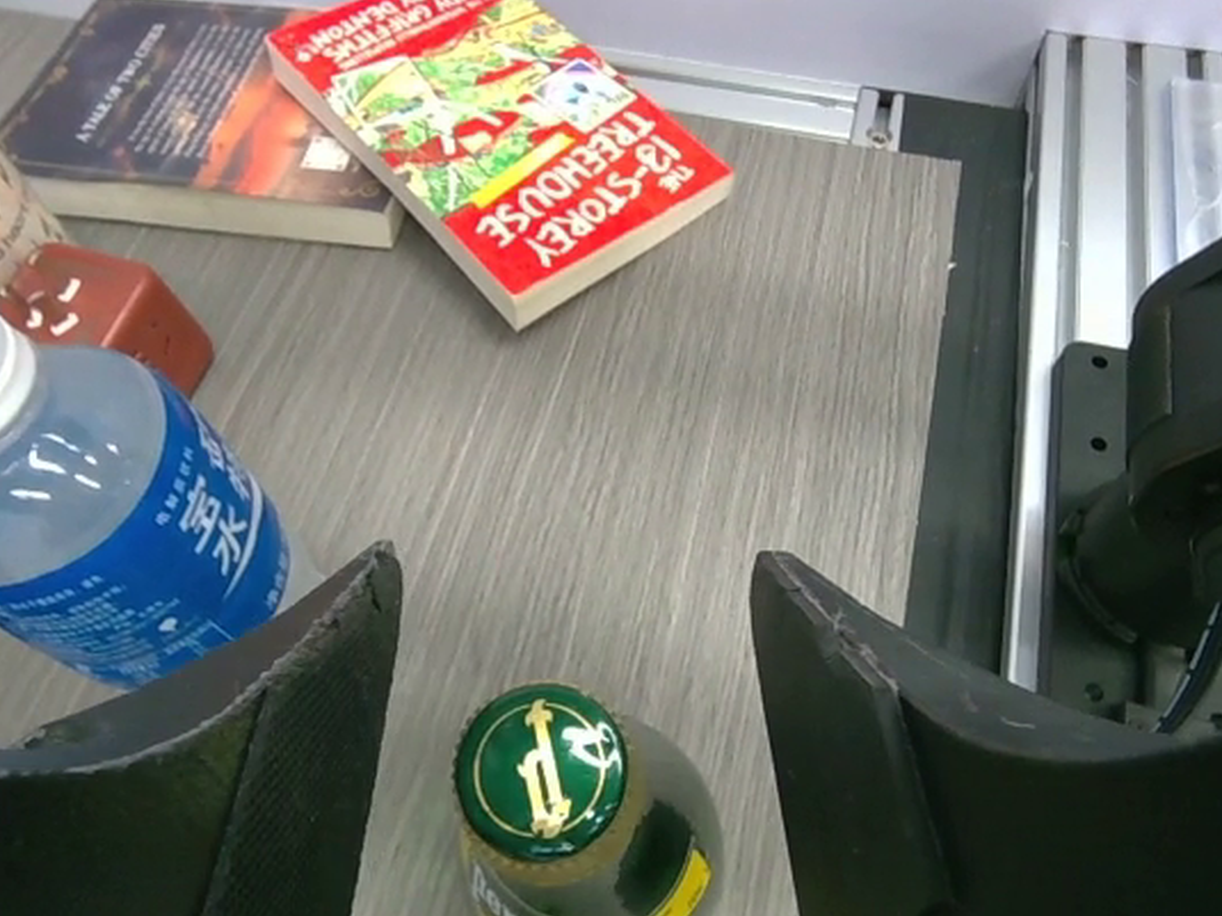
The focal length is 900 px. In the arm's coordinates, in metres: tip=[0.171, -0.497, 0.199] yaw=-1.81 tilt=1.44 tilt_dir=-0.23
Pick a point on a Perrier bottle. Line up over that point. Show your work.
Perrier bottle: pixel (592, 834)
Spot straight below the gripper: (629, 798)
Offset right in the image ≈ 0.001 m
Offset up in the image ≈ -0.041 m
Image right, in the arm's axes = (cos(yaw), sin(yaw)) = (cos(-1.81), sin(-1.81)) = (-0.237, -0.972)
Image up, in the arm's axes = (-sin(yaw), cos(yaw)) = (0.972, -0.237)
Move = offset right × image right + offset up × image up = 0.001 × (-0.237, -0.972) + (-0.041) × (0.972, -0.237) = (-0.040, 0.009) m
Goal = tip + move = (0.171, -0.497) + (-0.040, 0.009) = (0.131, -0.488) m
Distance to move = √((-0.040)² + 0.009²) = 0.041 m
Lined up before moving (within 0.02 m)? 0.041 ≥ 0.02, so no
